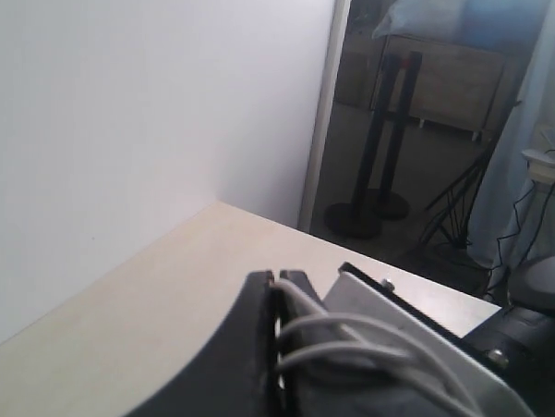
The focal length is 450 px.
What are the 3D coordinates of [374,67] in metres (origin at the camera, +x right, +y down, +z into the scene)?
(0.772, -1.119, 3.587)

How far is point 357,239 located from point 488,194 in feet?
2.120

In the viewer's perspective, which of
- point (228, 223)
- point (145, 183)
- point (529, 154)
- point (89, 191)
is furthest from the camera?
point (529, 154)

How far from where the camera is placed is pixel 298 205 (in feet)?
4.994

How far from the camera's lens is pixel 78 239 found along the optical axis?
655mm

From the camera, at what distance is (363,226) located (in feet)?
7.898

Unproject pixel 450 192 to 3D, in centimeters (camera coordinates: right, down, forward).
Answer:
(94.5, -8.8, 251.6)

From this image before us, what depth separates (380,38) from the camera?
349.6cm

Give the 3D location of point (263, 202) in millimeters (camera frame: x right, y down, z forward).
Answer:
(-38, -15, 1242)

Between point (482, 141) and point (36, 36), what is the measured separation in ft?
11.958

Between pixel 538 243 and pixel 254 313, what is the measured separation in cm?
188.2

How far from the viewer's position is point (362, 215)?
2.517 meters

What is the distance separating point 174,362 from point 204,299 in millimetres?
128

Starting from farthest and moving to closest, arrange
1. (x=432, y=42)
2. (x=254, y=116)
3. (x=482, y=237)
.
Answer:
(x=432, y=42)
(x=482, y=237)
(x=254, y=116)

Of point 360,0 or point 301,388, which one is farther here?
point 360,0

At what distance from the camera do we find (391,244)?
234.4cm

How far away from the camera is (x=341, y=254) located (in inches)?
34.28

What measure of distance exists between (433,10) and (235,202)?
2937mm

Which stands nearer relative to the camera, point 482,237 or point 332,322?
point 332,322

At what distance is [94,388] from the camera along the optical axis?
0.555 meters

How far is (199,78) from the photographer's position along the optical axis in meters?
0.785

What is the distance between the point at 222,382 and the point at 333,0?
1302mm

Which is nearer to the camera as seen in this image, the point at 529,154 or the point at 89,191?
the point at 89,191
